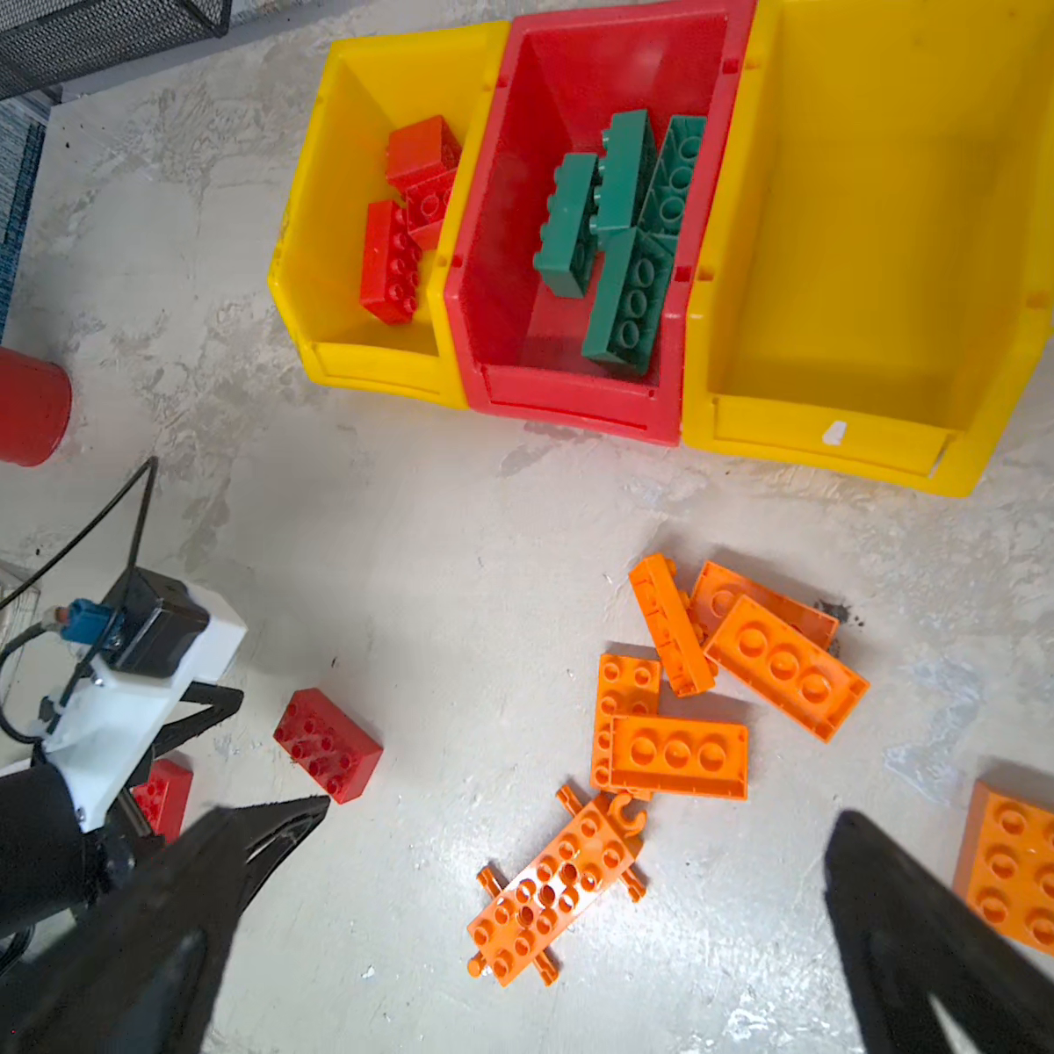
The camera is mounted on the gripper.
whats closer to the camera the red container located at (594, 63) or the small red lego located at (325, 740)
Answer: the red container
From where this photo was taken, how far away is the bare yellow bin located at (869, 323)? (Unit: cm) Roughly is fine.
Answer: 29cm
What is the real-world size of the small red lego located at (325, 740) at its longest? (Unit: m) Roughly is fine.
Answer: 0.07m
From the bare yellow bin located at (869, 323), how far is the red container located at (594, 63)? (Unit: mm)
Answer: 185mm
